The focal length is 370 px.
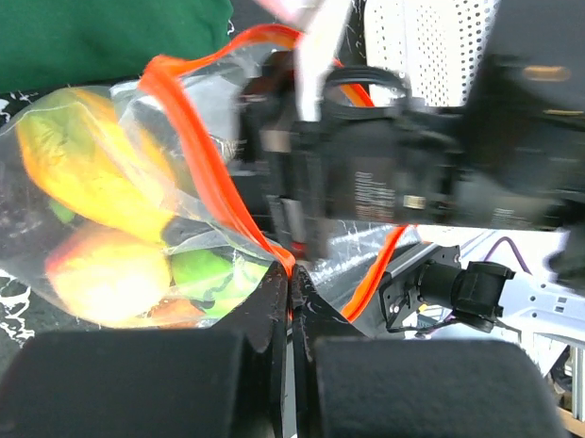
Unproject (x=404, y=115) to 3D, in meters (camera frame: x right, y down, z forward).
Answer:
(0.047, -0.043, 0.153)

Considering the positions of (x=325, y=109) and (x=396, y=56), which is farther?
(x=396, y=56)

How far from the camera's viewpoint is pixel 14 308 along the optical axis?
0.272m

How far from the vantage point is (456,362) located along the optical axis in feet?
0.108

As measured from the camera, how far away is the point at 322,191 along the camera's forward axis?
0.163 meters

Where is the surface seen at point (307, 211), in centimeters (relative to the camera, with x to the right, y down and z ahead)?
(0.7, -0.3, 16.6)

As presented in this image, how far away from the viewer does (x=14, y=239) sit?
0.249m

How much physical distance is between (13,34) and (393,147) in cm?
24.9

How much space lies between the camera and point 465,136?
129 mm

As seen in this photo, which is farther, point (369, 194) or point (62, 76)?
point (62, 76)

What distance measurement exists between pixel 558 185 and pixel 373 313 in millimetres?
425

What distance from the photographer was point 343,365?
0.033 metres

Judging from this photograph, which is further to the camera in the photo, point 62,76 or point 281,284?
point 62,76

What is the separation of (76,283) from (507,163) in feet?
0.813

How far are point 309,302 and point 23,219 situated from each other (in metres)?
0.238

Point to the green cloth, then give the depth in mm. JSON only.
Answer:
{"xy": [108, 36], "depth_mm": 266}

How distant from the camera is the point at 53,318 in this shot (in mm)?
287

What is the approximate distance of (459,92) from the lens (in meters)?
0.565
